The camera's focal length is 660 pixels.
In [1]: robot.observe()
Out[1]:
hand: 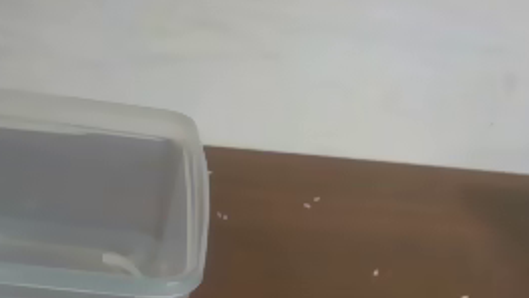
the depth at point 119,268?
414 millimetres.
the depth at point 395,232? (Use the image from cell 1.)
552 millimetres.
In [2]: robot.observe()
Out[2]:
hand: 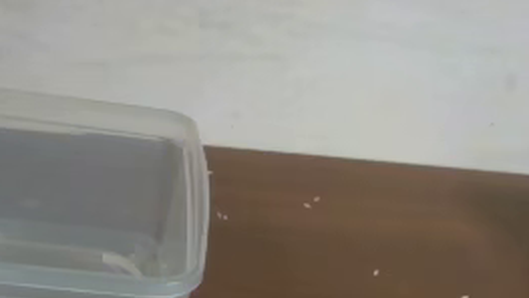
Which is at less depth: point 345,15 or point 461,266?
Point 461,266.
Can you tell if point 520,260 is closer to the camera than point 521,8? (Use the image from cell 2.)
Yep.
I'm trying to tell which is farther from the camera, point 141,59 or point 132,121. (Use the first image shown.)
Point 141,59.
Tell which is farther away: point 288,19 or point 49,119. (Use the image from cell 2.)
Point 288,19.
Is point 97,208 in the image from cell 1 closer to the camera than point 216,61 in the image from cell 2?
Yep.
